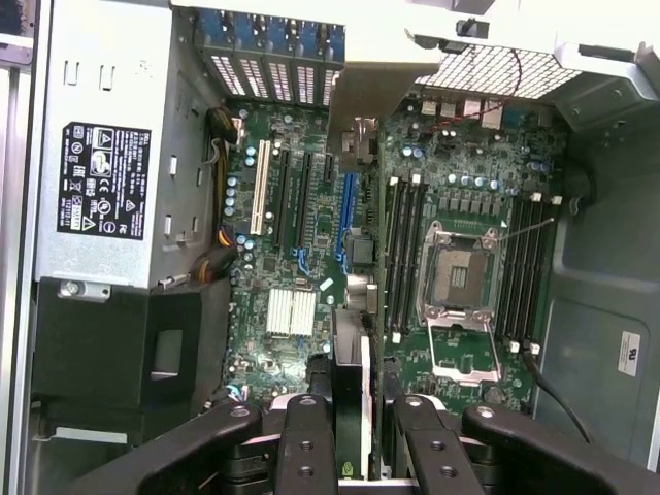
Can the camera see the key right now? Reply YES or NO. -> NO.
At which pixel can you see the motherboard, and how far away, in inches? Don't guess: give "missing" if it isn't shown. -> column 298, row 279, 15.1 inches
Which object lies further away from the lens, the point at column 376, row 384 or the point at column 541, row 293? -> The point at column 541, row 293.
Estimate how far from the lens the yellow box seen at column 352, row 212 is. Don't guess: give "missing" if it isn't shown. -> missing
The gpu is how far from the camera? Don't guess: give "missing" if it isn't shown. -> 4.7 inches.
